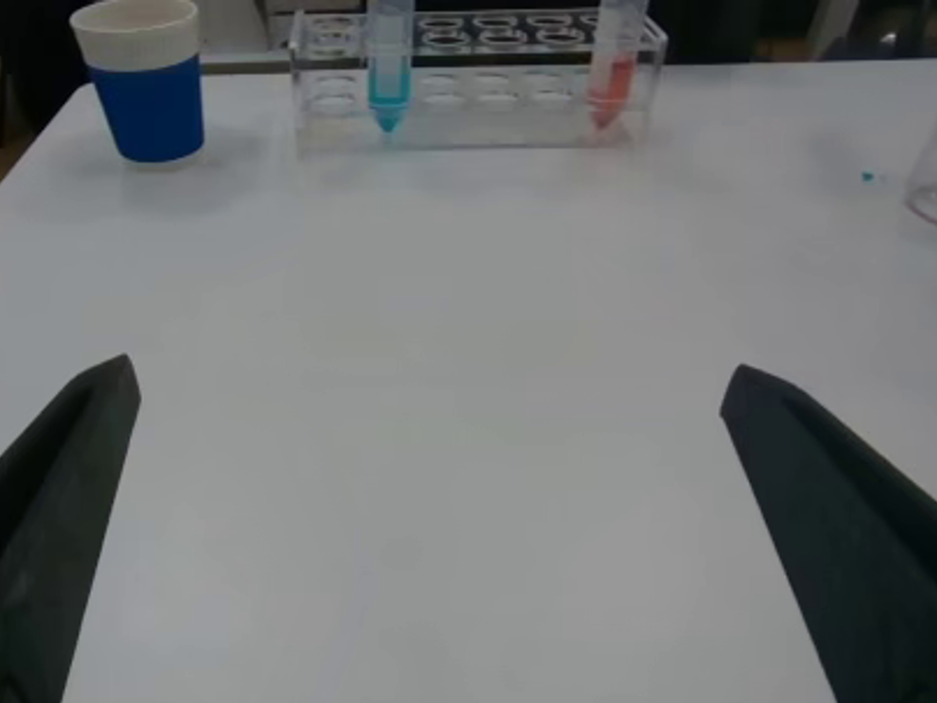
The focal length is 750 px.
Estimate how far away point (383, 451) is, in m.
0.307
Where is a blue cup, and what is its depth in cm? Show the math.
Pixel: (133, 33)
Edge pixels: (96, 84), (198, 79)
Size in the image = √((198 - 96)² + (84 - 79)²) = 102 px
Physical size ≈ 6.1 cm
Distance from the camera = focal length · physical size / size in the image = 750 · 6.1 / 102 = 44.9 cm
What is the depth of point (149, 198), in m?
0.467
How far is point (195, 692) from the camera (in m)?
0.234
